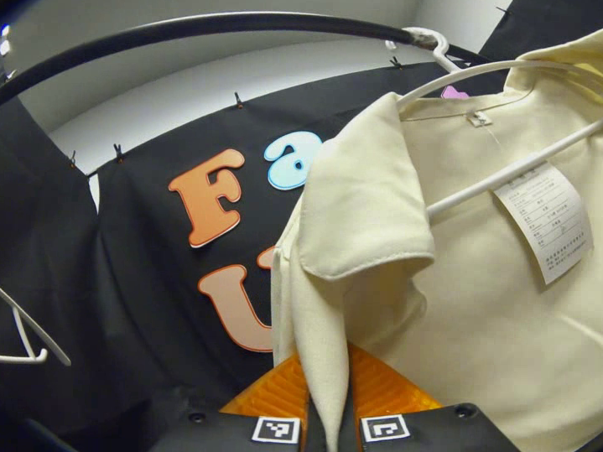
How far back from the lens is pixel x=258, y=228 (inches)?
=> about 31.4 in
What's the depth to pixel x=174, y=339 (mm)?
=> about 737 mm
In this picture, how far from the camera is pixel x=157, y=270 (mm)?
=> about 805 mm
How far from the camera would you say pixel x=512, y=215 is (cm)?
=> about 16.1 cm
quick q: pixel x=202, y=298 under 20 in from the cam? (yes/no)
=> no
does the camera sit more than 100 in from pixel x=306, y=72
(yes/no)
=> no
